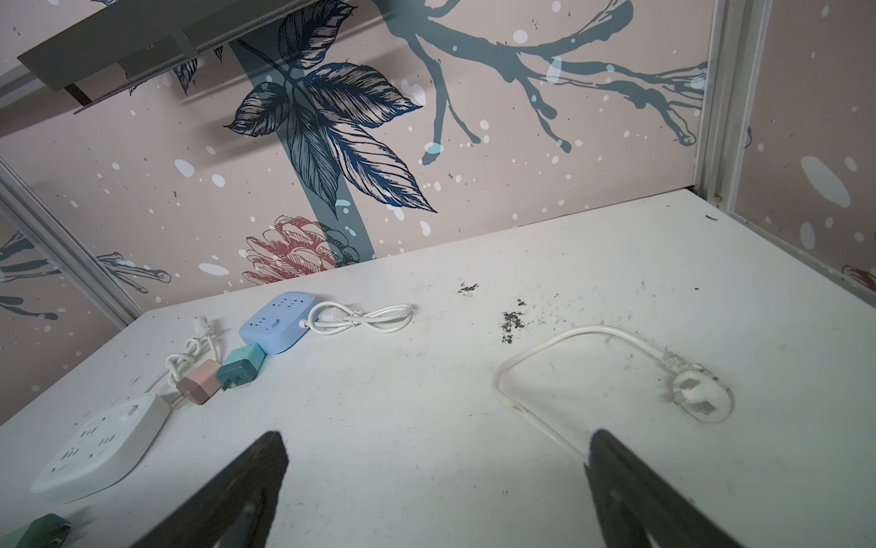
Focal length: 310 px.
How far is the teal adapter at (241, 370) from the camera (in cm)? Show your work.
Physical size ≈ 4.7 cm
Edge pixels: (235, 349), (245, 383)
Size in the image = √((245 − 235)² + (383 − 349)²) = 35 px
Depth = focal length × physical size / size in the image = 310 × 4.7 / 35 = 41.6 cm
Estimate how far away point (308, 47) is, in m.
0.458
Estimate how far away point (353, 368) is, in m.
0.363
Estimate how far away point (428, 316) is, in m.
0.401
